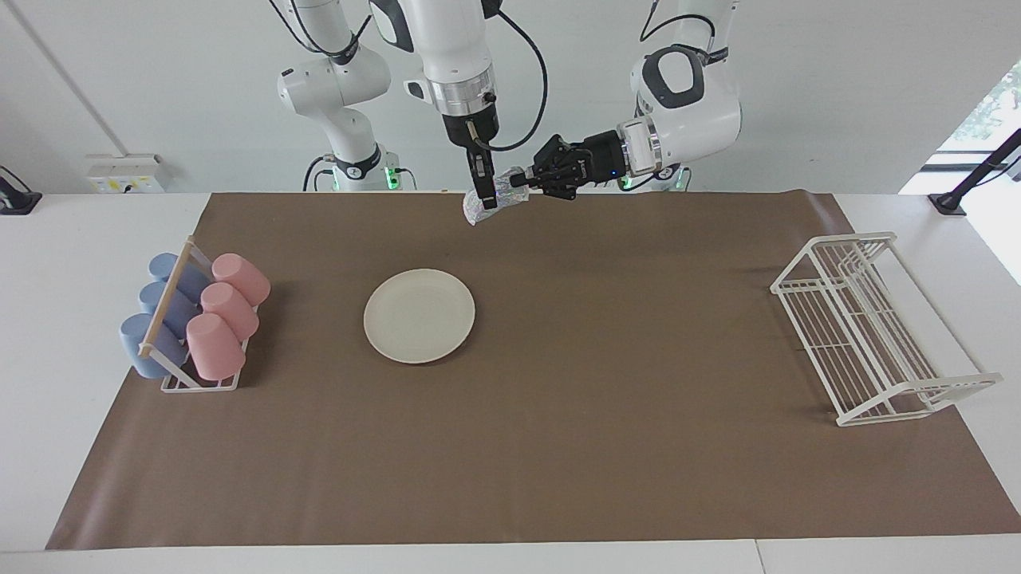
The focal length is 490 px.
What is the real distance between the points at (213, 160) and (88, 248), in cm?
90.1
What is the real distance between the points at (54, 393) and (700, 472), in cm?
118.9
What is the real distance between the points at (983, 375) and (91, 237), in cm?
178.5
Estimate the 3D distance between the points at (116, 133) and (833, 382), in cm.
232.0
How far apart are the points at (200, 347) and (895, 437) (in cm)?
124.1
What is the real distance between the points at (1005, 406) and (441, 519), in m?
1.10
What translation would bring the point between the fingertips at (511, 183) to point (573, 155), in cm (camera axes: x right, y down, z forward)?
9.3, -3.3, -4.4
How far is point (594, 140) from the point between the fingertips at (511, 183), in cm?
14.5
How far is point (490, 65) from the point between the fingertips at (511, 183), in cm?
21.2
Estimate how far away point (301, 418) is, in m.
0.90
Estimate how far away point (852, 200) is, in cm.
125.9
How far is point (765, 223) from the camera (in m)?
1.20
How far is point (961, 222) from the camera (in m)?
1.23
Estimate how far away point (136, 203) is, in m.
1.20
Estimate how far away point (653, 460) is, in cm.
86.4
